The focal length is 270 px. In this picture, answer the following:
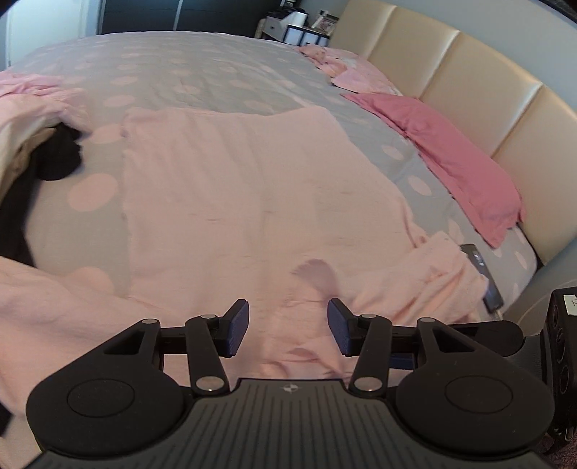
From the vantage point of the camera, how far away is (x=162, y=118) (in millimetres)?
431

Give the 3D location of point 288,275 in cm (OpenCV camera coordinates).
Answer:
(0.0, 3.8, 30.2)

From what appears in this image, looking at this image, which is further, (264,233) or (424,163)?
(424,163)

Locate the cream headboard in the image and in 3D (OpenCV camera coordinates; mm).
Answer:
(469, 72), at (764, -713, 789)

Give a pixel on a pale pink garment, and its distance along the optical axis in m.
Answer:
[234, 188], 0.369 m

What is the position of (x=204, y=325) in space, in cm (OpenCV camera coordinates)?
(-3.1, 3.1, 9.4)

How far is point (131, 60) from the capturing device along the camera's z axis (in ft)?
2.030

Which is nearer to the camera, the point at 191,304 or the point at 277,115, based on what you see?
the point at 191,304

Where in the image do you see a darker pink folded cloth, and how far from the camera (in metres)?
(451,159), 0.688 metres

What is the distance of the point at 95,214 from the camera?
0.867 feet

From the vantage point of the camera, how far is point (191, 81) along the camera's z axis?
1.933ft

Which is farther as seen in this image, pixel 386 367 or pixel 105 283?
pixel 105 283

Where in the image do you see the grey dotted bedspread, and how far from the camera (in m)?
(202, 69), 0.678 m

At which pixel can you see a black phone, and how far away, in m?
(492,293), 0.424 m

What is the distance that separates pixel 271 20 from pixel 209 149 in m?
1.925

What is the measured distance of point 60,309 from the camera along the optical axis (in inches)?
7.40

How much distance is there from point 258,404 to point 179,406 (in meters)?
0.019

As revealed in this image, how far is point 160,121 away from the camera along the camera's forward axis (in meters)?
0.423

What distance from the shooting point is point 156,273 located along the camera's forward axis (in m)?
0.251

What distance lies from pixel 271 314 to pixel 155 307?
114mm

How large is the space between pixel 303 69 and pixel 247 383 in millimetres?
1226

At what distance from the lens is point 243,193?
0.367m
